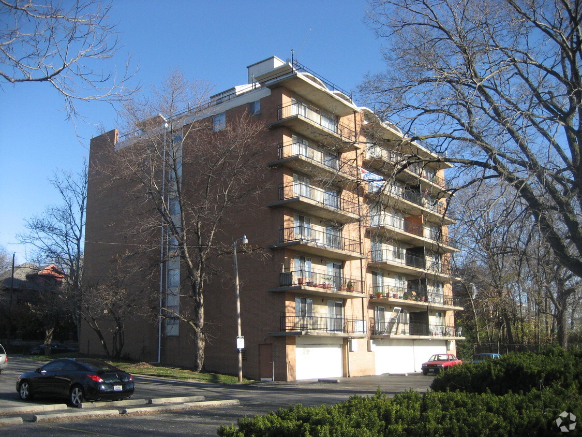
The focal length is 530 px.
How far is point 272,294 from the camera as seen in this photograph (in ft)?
102

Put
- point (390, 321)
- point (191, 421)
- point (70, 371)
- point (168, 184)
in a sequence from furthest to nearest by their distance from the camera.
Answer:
point (390, 321) → point (168, 184) → point (70, 371) → point (191, 421)

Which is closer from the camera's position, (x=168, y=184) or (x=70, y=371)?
(x=70, y=371)

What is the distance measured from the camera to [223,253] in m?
31.1

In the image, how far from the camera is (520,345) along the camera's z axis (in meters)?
44.4

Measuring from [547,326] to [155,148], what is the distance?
32634 millimetres

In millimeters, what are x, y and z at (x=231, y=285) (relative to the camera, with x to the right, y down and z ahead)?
(-3699, 4166, 32719)

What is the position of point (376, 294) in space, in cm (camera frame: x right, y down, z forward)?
(611, 539, 3744)

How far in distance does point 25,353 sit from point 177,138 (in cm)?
2893

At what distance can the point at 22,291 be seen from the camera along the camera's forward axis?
5978cm

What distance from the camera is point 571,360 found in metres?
11.2

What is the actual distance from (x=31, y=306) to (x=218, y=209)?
68.3 ft

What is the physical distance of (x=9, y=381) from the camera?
21.6 m

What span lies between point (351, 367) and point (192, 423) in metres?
23.4

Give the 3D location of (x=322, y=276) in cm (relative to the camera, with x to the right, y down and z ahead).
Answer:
(200, 372, 3397)

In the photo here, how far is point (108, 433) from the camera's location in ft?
36.1

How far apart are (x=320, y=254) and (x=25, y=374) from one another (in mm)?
20561

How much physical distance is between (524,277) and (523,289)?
42 cm

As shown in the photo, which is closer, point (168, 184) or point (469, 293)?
point (168, 184)

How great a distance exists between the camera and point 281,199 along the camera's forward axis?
31.6 m

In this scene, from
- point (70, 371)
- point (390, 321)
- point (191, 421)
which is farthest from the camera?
point (390, 321)

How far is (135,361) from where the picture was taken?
121ft

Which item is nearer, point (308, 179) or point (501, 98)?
point (501, 98)
